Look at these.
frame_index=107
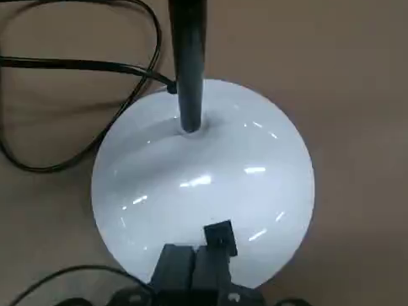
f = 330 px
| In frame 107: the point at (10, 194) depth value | 20.9 cm. |
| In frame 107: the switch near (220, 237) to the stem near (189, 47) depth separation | 5.9 cm. |
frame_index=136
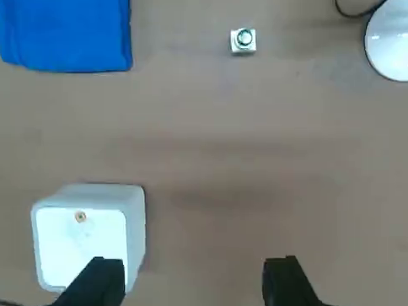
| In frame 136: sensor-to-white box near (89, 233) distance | 48.9 cm. |
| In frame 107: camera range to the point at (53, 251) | 20.0 cm. |
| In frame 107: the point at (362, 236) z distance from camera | 20.2 cm. |
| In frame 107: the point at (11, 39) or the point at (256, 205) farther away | The point at (11, 39). |
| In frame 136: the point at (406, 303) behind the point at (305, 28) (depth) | 9.4 cm. |
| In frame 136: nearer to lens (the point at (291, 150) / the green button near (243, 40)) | The green button near (243, 40). |
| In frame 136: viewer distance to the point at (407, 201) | 57.6 cm. |
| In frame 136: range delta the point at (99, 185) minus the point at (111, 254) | 8.1 cm. |
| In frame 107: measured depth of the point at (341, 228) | 20.4 cm. |
